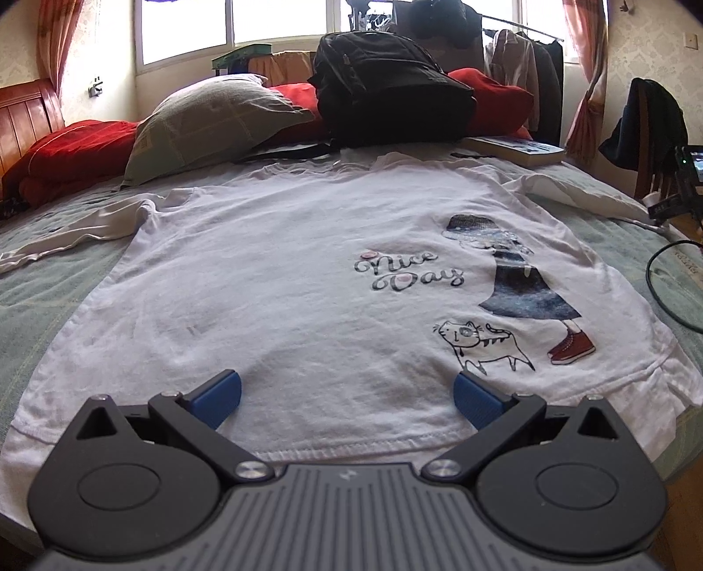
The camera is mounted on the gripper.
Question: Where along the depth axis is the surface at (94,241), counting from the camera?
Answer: About 31.8 cm.

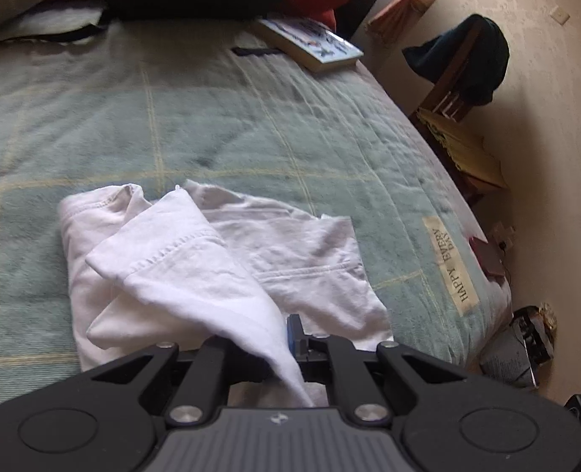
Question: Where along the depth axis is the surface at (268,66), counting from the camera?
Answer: About 49.2 cm.

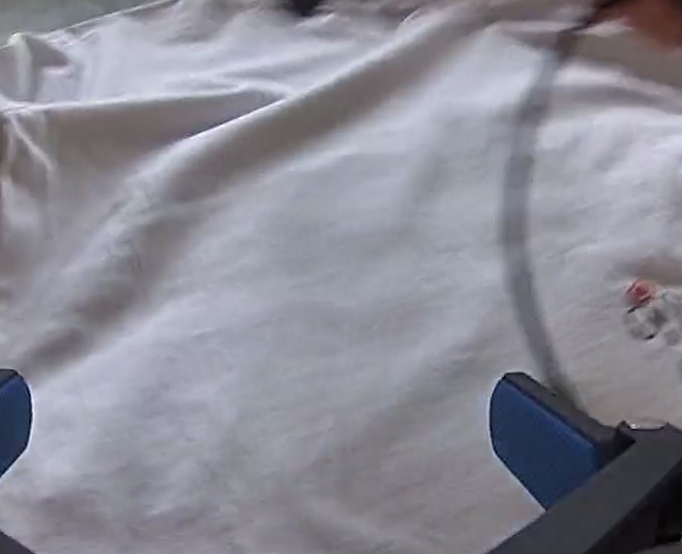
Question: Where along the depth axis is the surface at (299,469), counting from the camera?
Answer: About 19.9 cm.

